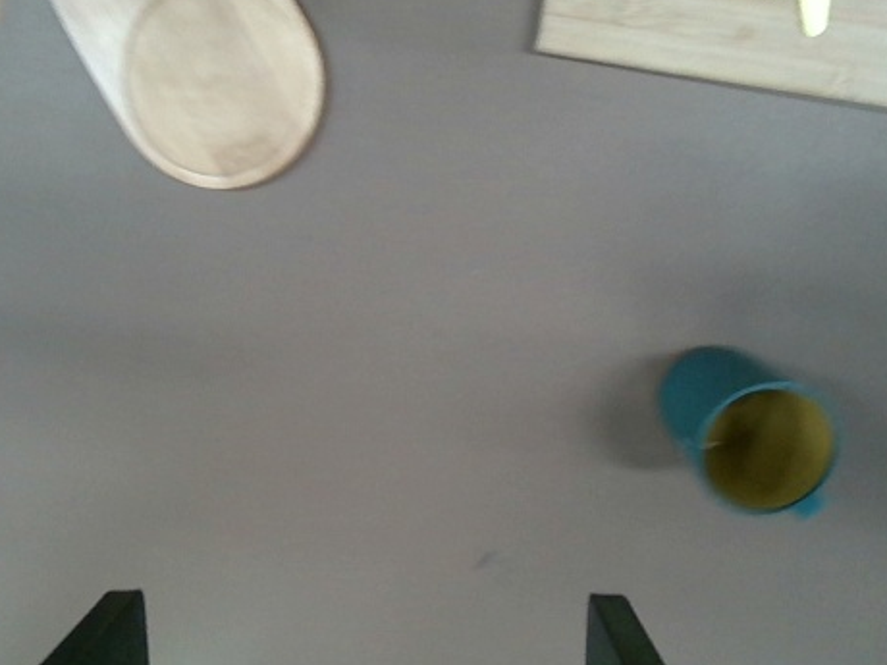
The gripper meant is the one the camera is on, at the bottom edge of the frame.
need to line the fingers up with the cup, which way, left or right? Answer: Right
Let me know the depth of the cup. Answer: 52cm
